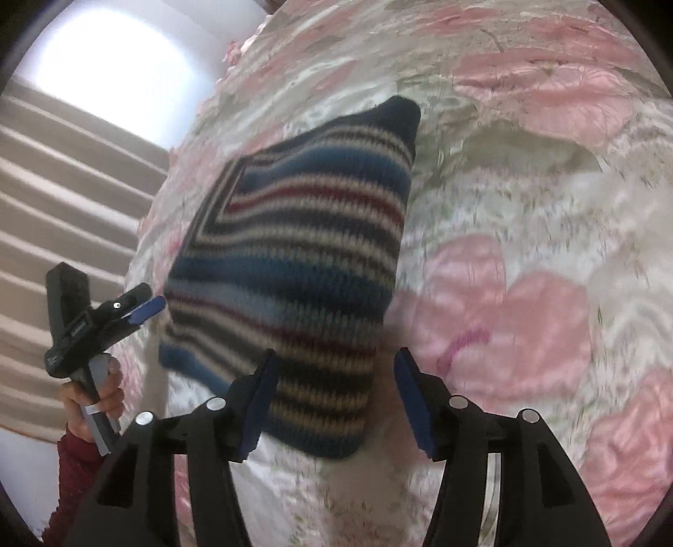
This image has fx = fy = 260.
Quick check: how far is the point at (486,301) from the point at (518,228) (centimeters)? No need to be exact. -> 6
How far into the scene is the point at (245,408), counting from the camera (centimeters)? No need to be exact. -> 8
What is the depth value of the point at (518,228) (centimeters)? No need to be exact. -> 14
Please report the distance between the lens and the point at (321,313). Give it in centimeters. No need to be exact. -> 15
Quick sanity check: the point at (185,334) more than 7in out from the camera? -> Yep.
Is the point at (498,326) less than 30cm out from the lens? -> Yep.
